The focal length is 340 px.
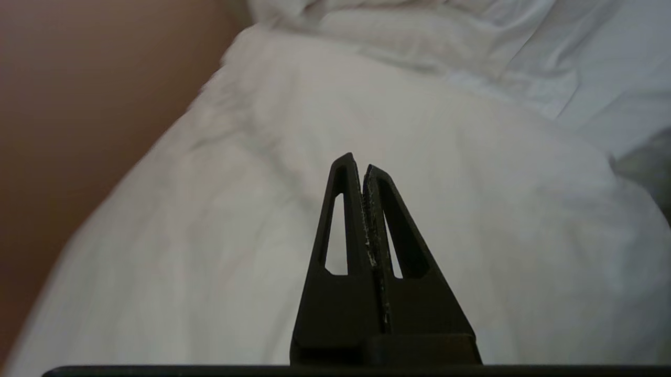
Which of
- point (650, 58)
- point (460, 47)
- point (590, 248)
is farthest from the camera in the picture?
point (460, 47)

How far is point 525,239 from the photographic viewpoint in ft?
1.116

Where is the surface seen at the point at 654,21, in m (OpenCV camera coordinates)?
(0.389, -0.208, 0.418)

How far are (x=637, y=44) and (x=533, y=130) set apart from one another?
17.2 centimetres

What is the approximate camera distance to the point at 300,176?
0.533 meters

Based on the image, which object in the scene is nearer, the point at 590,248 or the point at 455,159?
the point at 590,248

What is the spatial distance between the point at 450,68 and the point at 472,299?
362 mm

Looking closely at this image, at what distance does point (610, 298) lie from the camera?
0.315 meters

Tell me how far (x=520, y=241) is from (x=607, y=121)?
0.194m

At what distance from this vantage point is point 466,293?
1.106 ft

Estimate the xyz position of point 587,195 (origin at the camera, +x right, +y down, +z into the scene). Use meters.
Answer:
(0.247, 0.005, 0.335)

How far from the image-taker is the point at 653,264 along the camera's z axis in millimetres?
323

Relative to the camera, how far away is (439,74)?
545mm

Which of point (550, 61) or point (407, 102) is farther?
point (407, 102)

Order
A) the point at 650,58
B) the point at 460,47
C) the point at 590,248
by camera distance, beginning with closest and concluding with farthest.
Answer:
the point at 590,248, the point at 650,58, the point at 460,47

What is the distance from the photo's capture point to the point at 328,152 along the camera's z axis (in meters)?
0.532

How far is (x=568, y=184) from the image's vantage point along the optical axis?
0.345 metres

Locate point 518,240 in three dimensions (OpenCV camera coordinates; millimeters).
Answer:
(181, 51, 342)

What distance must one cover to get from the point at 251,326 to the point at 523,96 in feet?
1.483

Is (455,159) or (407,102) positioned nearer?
(455,159)

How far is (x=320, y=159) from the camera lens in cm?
53.1

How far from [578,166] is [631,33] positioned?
222mm

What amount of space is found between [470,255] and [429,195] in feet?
0.274
